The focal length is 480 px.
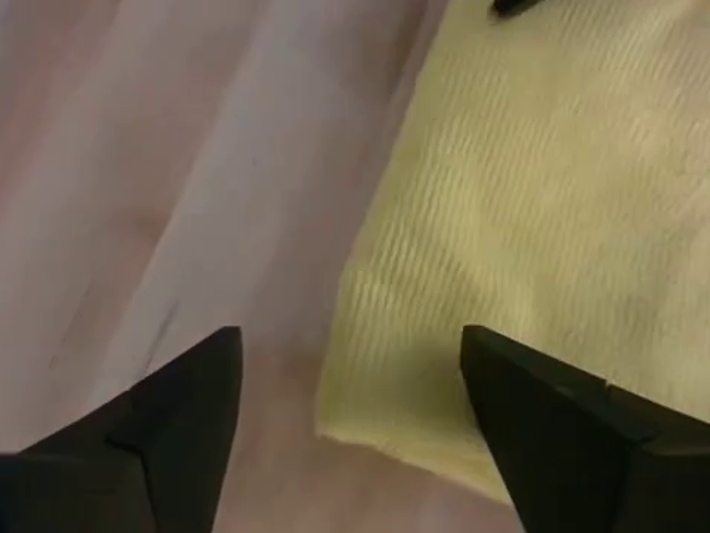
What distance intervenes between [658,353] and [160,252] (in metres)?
0.134

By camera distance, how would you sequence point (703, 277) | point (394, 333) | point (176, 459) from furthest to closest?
point (703, 277) > point (394, 333) > point (176, 459)

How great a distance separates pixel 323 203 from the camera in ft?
0.450

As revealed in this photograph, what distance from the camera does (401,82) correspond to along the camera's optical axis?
14.8cm

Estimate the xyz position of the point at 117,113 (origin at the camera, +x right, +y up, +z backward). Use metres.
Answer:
(-0.071, 0.046, -0.138)

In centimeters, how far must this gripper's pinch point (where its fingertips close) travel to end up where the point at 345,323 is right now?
0.7

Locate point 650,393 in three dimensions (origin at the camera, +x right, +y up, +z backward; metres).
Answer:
(0.074, -0.032, -0.126)

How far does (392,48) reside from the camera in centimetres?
15.1

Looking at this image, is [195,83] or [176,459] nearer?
[176,459]

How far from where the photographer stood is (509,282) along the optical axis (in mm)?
123

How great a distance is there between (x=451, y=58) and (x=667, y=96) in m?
0.064

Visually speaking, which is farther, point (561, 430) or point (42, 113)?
point (42, 113)

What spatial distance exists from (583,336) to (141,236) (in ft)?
0.395

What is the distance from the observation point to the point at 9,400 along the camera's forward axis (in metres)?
0.117

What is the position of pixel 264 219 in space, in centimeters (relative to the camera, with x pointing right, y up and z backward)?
(-2.6, 1.3, -13.5)

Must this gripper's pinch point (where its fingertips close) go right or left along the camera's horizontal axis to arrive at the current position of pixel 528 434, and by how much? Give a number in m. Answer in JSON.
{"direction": "right", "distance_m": 0.027}

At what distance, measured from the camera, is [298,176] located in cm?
13.8

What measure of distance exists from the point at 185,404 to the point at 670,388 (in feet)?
0.396

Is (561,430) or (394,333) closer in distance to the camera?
(561,430)

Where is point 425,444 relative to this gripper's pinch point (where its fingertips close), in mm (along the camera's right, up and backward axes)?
(14, -22, -1)

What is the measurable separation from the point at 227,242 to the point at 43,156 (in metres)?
0.060

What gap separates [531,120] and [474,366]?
0.069 m

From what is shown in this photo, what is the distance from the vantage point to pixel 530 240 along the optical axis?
127mm

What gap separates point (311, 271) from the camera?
132 mm

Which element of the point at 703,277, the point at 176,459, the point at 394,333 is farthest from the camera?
the point at 703,277

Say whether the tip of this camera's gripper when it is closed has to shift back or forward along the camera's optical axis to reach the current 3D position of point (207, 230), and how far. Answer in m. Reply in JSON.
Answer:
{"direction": "forward", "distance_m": 0.023}

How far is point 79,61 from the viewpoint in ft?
0.461
